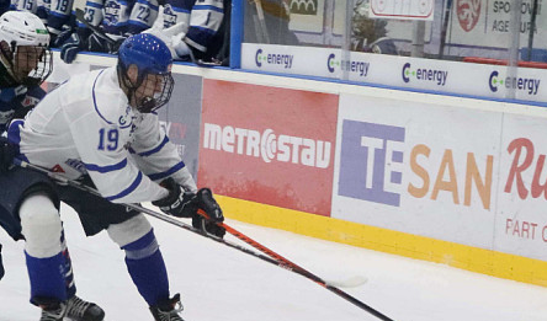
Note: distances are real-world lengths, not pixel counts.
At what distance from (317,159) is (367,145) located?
22.0 inches

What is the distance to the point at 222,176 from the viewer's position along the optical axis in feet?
44.5

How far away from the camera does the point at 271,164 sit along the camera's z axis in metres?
13.0

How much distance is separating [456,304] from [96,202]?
2.43 m

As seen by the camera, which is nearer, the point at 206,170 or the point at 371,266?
the point at 371,266

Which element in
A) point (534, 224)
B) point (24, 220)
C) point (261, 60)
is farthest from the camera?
point (261, 60)

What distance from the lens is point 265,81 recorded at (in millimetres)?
13195

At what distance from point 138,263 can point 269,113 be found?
513cm

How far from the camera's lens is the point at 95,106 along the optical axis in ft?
24.3

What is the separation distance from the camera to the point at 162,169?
26.6ft

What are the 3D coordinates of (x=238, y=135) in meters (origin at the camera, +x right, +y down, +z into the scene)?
(-0.19, -0.13, 13.39)

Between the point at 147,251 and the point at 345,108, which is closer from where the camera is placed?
the point at 147,251

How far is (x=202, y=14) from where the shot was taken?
14.2 meters

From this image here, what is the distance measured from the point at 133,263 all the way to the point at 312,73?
512cm

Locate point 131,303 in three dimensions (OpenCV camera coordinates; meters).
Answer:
(-0.54, 0.54, 9.61)

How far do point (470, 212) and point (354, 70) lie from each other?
1745 millimetres

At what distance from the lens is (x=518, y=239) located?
10.8 meters

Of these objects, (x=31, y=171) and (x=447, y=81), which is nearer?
(x=31, y=171)

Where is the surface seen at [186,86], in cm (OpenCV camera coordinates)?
(-48, -41, 1401)

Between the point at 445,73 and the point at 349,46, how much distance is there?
1081 millimetres

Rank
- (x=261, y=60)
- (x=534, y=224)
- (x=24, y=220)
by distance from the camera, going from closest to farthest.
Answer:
(x=24, y=220), (x=534, y=224), (x=261, y=60)

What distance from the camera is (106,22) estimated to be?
15.5 meters

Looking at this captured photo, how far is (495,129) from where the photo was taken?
36.2ft
